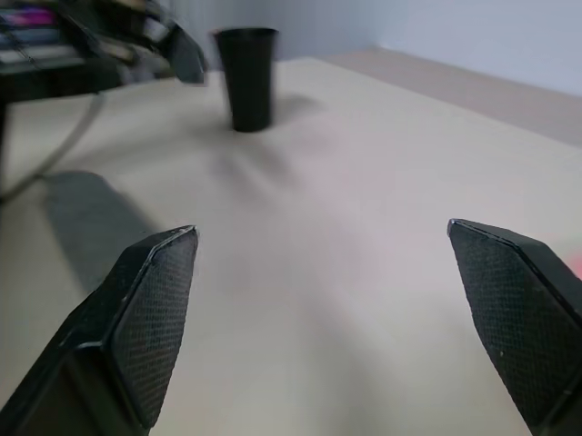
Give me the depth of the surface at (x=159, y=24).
roughly 11.7 inches
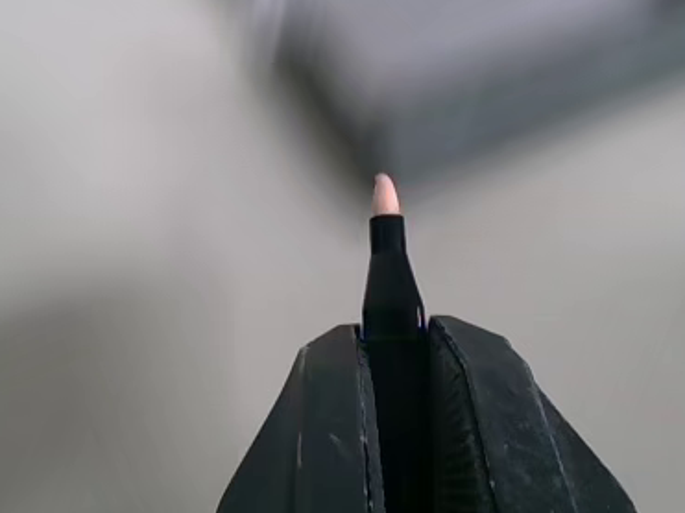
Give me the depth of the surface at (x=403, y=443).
roughly 3.3 inches
